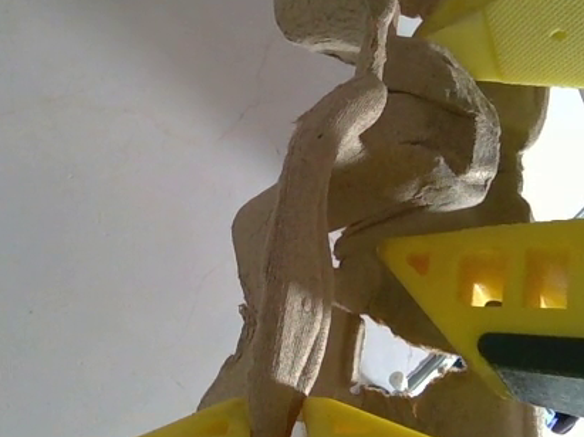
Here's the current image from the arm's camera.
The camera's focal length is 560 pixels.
(1) distance from camera to the spot at pixel (256, 155) (centimeters)? Answer in a sentence.
Solution: It's roughly 37.1cm from the lens.
(2) Could you work out the distance between the spot at pixel (516, 353) and the spot at pixel (489, 75) (centimeters)? Answer in a sentence.
Solution: I'd say 8.6cm.
(3) Work out how far the spot at pixel (516, 180) is from the camera's viewpoint. (in centimeters) Tell me briefly.
Solution: Estimated at 15.2cm.
(4) Which is at a greater distance from the camera, the spot at pixel (286, 258) or the spot at pixel (131, 311)? Answer in a sentence.
Solution: The spot at pixel (131, 311) is deeper.
(5) Need to know how much deeper the spot at pixel (489, 75) is than the spot at pixel (516, 353). (in centimeters) Tell me briefly.
Solution: About 6.0cm further away.
(6) Report the depth value at the spot at pixel (22, 292). (in centimeters) Tell me briefly.
Solution: Maybe 27.2cm.
